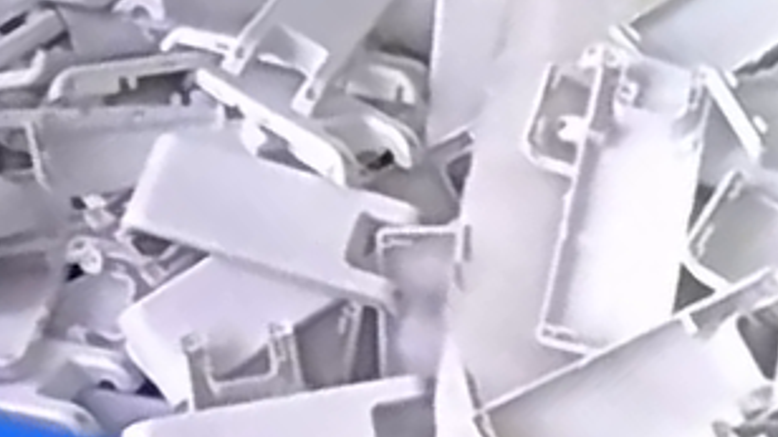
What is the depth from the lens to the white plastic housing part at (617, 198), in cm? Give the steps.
Edge pixels: (629, 50), (582, 355)
True size across the view ≈ 10.0 cm
Apparent size = √((629 − 582)² + (355 − 50)²) = 309 px
Focal length ≈ 1510 px
Distance from the camera = focal length × true size ÷ apparent size = 1510 × 10.0 ÷ 309 = 48.9 cm
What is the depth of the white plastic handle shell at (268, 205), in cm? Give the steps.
Edge pixels: (127, 205), (391, 288)
True size across the view ≈ 9.7 cm
Apparent size = √((391 − 127)² + (288 − 205)²) = 277 px
Distance from the camera = focal length × true size ÷ apparent size = 1510 × 9.7 ÷ 277 = 52.9 cm
